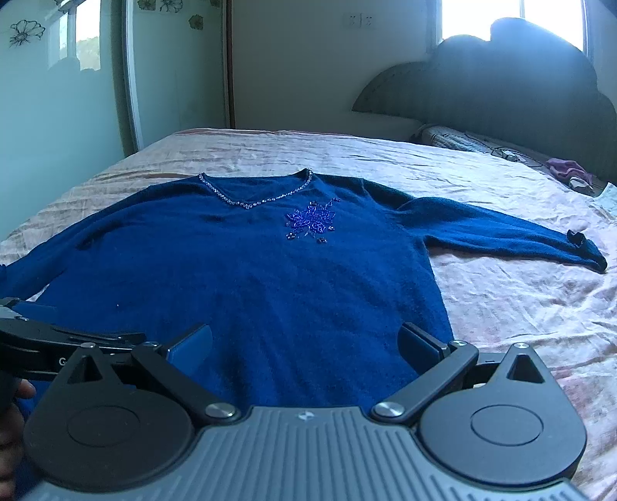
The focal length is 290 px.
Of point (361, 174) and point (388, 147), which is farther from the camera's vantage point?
point (388, 147)

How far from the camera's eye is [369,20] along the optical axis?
111.7cm

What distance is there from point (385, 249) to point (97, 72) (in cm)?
111.7

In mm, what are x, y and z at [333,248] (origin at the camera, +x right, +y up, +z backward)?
(28, 10, -288)

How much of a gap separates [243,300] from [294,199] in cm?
19.7

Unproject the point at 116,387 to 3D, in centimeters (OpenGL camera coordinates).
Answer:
(-4.8, -3.3, -5.6)

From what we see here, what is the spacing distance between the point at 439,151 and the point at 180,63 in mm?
1198

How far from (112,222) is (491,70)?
68.40 inches

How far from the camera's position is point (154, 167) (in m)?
0.542

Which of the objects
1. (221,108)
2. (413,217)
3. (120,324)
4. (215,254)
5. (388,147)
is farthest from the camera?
(221,108)

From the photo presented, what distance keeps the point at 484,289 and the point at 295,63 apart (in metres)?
1.591

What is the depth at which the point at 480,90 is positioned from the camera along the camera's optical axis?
3.752ft

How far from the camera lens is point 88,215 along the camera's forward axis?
37.7 cm

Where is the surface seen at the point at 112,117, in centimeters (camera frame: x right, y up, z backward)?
(-72.9, 53.2, -81.5)

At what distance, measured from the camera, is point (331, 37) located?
122.3cm

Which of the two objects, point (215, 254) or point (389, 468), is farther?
point (215, 254)

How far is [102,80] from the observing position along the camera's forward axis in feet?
2.300

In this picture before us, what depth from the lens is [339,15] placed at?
3.729 ft

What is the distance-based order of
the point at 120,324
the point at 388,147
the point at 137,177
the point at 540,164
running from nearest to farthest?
1. the point at 120,324
2. the point at 137,177
3. the point at 388,147
4. the point at 540,164

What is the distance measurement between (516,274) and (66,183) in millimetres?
1170

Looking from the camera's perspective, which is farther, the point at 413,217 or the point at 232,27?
the point at 232,27

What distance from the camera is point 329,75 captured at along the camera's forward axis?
1354 millimetres

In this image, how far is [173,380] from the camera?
0.067 metres
